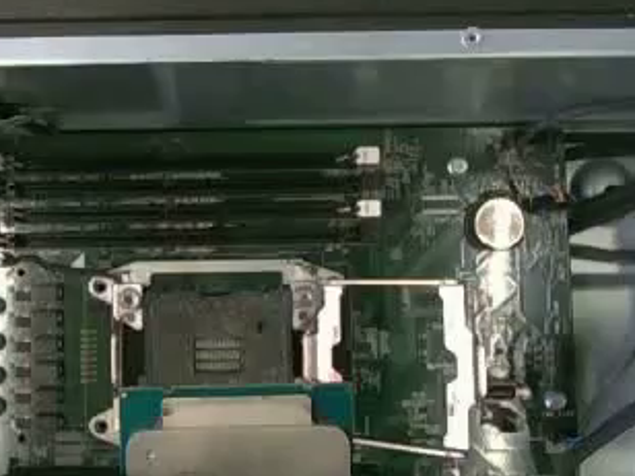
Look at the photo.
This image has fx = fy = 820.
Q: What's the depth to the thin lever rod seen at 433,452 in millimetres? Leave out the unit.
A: 338
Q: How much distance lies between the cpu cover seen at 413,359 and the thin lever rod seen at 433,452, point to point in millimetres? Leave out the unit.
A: 37
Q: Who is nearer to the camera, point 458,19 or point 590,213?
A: point 458,19
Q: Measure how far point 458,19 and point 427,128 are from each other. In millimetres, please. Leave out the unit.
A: 152
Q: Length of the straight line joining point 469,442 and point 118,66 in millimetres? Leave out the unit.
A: 224
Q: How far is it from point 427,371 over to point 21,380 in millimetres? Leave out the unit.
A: 162
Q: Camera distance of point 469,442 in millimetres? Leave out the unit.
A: 341
